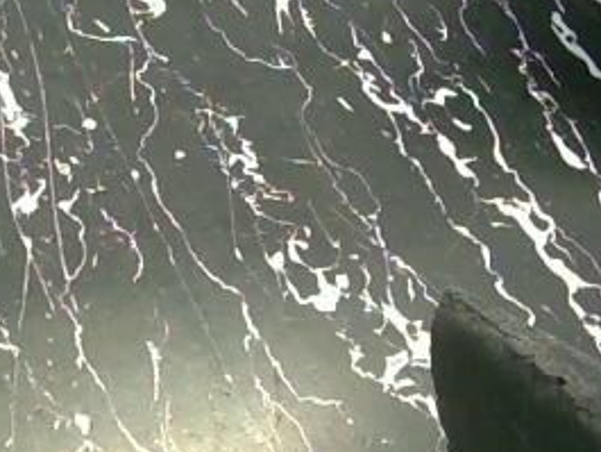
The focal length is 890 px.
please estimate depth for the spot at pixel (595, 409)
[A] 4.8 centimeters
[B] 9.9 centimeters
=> [B] 9.9 centimeters
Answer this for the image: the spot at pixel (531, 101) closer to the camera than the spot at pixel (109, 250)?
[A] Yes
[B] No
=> [B] No
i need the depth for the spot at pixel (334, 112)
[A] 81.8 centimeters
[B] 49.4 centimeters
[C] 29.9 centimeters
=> [B] 49.4 centimeters
